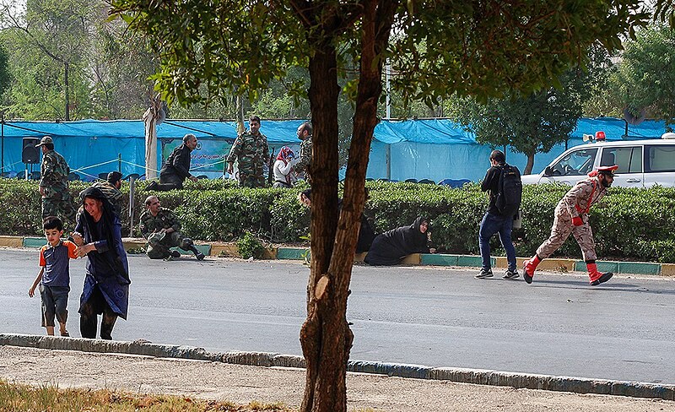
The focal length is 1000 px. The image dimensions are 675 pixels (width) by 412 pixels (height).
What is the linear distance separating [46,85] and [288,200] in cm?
4170

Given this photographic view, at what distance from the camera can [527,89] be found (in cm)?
519

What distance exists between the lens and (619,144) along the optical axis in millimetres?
19859

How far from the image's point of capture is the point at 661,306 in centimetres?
1152

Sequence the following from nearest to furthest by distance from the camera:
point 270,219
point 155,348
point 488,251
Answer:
point 155,348
point 488,251
point 270,219

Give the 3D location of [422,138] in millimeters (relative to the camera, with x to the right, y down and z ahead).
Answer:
(2664, -2107, 31469)

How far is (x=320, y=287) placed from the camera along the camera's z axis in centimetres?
495

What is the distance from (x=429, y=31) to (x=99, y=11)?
1609 inches

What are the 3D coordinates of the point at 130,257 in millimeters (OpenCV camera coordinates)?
(-3561, 877, 17219)

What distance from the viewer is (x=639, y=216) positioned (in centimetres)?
1534

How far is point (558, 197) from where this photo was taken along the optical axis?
637 inches

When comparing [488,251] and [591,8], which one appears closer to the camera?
[591,8]

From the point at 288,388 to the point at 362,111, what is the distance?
2.57 m

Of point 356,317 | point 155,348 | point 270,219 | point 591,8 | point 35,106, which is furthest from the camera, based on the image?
point 35,106

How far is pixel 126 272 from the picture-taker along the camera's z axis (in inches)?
344

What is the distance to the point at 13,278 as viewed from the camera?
14.3 meters

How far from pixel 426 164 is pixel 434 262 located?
16927mm

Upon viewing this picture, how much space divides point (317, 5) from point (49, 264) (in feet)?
16.7

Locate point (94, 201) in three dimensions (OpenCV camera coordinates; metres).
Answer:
(-2.09, -0.04, 8.62)

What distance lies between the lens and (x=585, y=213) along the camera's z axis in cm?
1366

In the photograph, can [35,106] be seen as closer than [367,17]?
No

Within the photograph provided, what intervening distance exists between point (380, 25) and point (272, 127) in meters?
28.1

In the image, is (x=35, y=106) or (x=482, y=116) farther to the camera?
(x=35, y=106)
